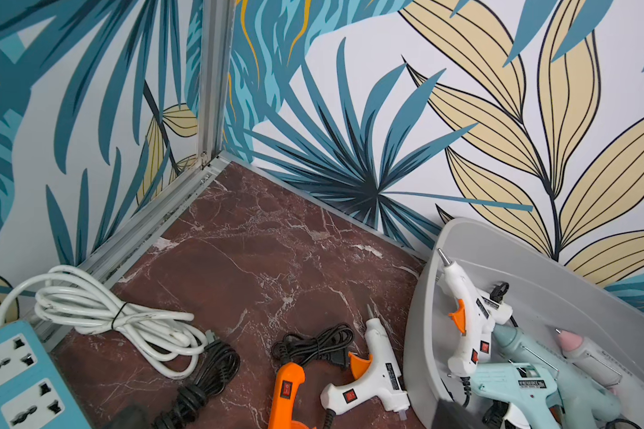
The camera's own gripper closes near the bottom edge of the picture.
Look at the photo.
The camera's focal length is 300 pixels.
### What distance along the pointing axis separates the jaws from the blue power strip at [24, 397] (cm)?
Approximately 11 cm.

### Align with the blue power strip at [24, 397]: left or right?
Left.

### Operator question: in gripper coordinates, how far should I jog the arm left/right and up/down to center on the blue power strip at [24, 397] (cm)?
22 cm left and 13 cm down.

